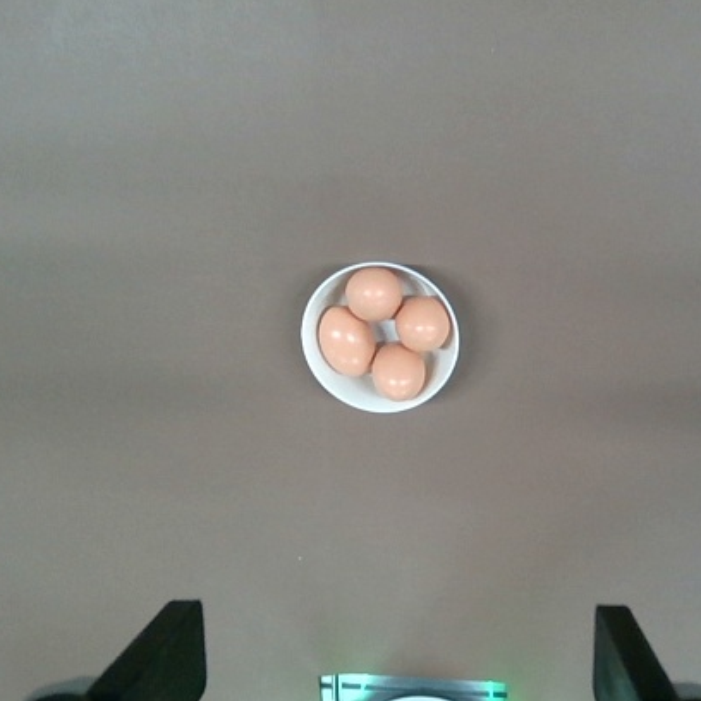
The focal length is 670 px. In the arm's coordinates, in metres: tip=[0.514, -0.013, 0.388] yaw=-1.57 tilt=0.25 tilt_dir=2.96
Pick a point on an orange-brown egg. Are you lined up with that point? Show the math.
Orange-brown egg: at (423, 318)
Spot straight below the gripper: (451, 280)
Gap right in the image ~ -0.019 m
Gap up in the image ~ -0.017 m
Image right, in the arm's axes = (cos(yaw), sin(yaw)) = (cos(-1.57), sin(-1.57)) = (0.001, -1.000)
Image up, in the arm's axes = (-sin(yaw), cos(yaw)) = (1.000, 0.001)
Move = gap right * image right + gap up * image up = -0.019 * (0.001, -1.000) + (-0.017) * (1.000, 0.001) = (-0.017, 0.019) m
Goal = tip + move = (0.514, -0.013) + (-0.017, 0.019) = (0.497, 0.006) m
Distance to move = sqrt((-0.017)**2 + 0.019**2) = 0.025 m
Lined up (within 0.02 m)? 0.025 >= 0.02, so no
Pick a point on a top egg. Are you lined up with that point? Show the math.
Top egg: at (373, 289)
Spot straight below the gripper: (451, 280)
Gap right in the image ~ -0.055 m
Gap up in the image ~ 0.005 m
Image right, in the arm's axes = (cos(yaw), sin(yaw)) = (cos(-1.57), sin(-1.57)) = (0.001, -1.000)
Image up, in the arm's axes = (-sin(yaw), cos(yaw)) = (1.000, 0.001)
Move = gap right * image right + gap up * image up = -0.055 * (0.001, -1.000) + 0.005 * (1.000, 0.001) = (0.005, 0.055) m
Goal = tip + move = (0.514, -0.013) + (0.005, 0.055) = (0.519, 0.042) m
Distance to move = sqrt(0.005**2 + 0.055**2) = 0.055 m
Lined up (within 0.02 m)? 0.055 >= 0.02, so no
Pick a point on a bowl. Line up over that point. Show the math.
Bowl: at (354, 392)
Spot straight below the gripper: (451, 280)
Gap right in the image ~ -0.077 m
Gap up in the image ~ -0.082 m
Image right, in the arm's axes = (cos(yaw), sin(yaw)) = (cos(-1.57), sin(-1.57)) = (0.001, -1.000)
Image up, in the arm's axes = (-sin(yaw), cos(yaw)) = (1.000, 0.001)
Move = gap right * image right + gap up * image up = -0.077 * (0.001, -1.000) + (-0.082) * (1.000, 0.001) = (-0.082, 0.077) m
Goal = tip + move = (0.514, -0.013) + (-0.082, 0.077) = (0.432, 0.064) m
Distance to move = sqrt((-0.082)**2 + 0.077**2) = 0.112 m
Already lined up (within 0.02 m)? 0.112 >= 0.02, so no
